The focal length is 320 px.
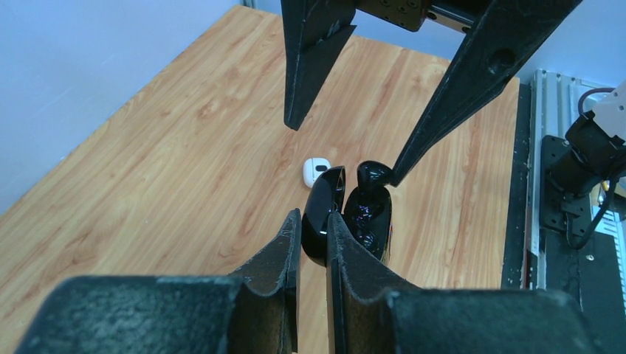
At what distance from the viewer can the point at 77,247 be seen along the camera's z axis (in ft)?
1.465

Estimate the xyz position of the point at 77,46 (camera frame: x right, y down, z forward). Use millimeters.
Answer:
(-376, -208, 491)

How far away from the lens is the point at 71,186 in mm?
500

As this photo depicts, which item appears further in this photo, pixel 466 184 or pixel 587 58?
pixel 587 58

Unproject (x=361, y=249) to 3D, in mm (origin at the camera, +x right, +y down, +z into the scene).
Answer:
(13, 22, 99)

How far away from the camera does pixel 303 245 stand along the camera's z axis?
0.448 ft

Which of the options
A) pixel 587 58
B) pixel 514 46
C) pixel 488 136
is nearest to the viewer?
pixel 514 46

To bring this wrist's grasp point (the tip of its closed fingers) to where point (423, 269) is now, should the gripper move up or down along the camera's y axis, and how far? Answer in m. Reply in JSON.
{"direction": "down", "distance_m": 0.108}

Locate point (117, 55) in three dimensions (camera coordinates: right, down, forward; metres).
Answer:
(-0.357, -0.220, 0.558)

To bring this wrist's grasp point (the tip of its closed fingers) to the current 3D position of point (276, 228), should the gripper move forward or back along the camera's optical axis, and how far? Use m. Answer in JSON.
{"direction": "forward", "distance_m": 0.323}

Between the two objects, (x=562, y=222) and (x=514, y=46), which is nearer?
(x=514, y=46)

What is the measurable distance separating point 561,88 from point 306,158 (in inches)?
22.59

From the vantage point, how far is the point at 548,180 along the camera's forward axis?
52.3cm

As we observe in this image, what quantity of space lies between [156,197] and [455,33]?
0.686 metres

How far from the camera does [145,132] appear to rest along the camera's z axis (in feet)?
1.866

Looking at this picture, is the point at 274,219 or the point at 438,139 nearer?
the point at 438,139

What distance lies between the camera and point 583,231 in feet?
1.550

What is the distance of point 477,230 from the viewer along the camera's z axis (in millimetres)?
480

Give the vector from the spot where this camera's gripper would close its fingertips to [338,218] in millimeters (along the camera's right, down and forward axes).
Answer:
(9, -2, -19)

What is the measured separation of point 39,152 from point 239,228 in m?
0.339

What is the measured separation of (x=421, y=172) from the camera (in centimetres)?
53.8

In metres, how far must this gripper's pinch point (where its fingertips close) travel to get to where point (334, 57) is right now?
0.093

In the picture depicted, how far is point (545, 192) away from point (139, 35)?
761mm

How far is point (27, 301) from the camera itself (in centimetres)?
40.5

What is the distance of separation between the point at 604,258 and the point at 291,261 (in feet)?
1.852

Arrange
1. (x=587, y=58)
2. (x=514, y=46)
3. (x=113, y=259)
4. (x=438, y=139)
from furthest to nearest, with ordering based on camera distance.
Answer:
(x=587, y=58)
(x=113, y=259)
(x=438, y=139)
(x=514, y=46)

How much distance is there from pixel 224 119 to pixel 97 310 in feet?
1.955
